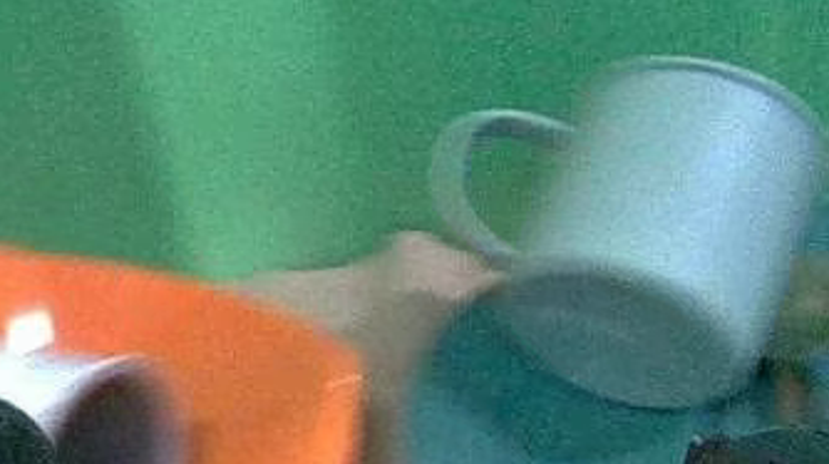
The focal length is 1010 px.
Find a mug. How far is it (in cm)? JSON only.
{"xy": [651, 264], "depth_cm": 26.7}
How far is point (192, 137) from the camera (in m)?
0.414
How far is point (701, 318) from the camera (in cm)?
26.6
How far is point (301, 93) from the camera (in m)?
0.400
